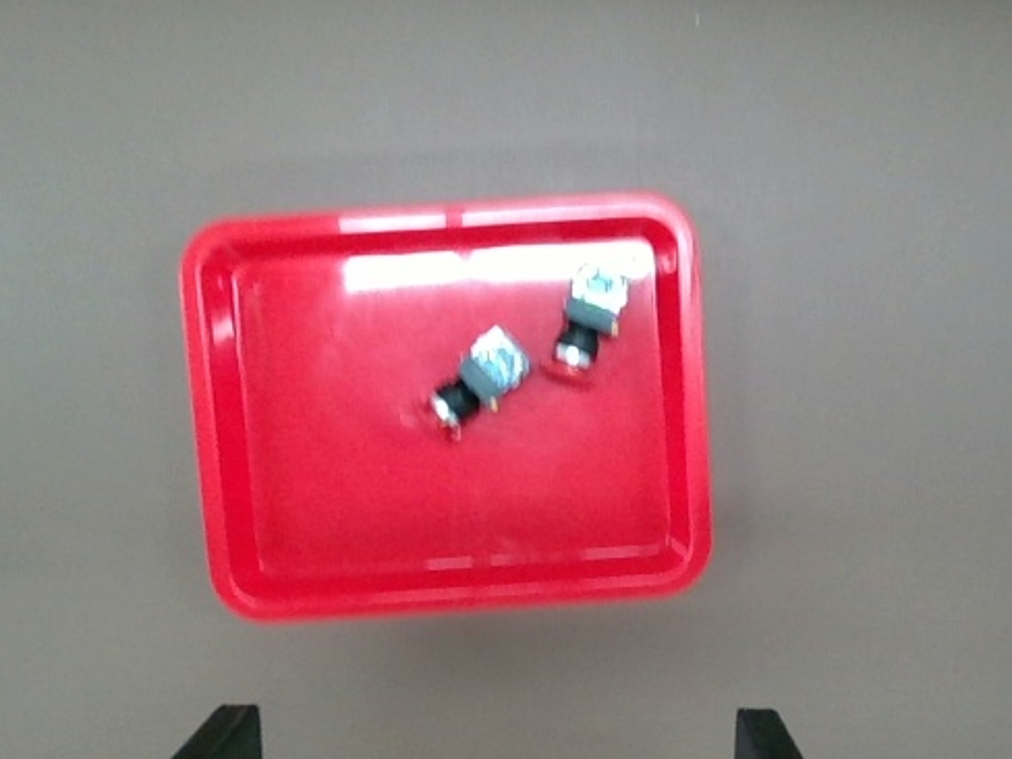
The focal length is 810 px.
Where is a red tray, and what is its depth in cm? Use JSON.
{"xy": [326, 320], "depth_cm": 54.0}
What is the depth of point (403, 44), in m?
0.53
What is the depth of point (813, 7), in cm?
53.2
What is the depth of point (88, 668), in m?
0.56
